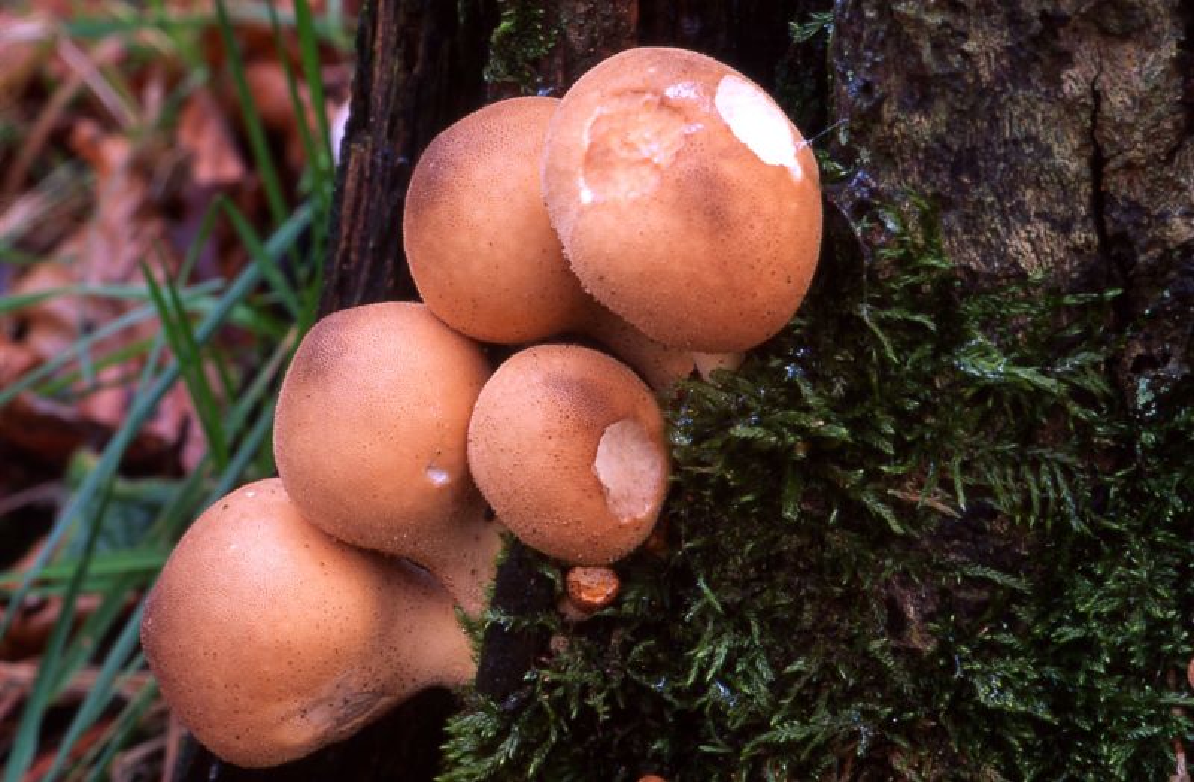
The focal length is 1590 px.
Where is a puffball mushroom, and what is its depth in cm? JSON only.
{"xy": [291, 630], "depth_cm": 16.4}
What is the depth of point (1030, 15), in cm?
14.8
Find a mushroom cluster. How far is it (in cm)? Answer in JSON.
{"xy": [464, 436], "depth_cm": 16.2}
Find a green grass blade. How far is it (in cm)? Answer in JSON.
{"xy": [190, 367], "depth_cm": 22.9}
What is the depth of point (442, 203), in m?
0.159
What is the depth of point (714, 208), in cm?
14.3
